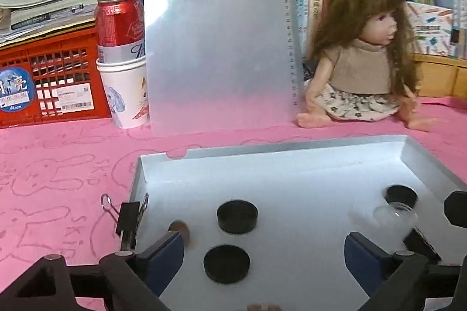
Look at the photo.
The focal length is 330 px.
The width across the black disc at (x=225, y=264) works out to 0.033 meters.
Out of the black binder clip at (x=131, y=213) and the tray, the one further from the camera is the tray.
Comparing the red can and the black disc at (x=225, y=264), the more distant object is the red can.
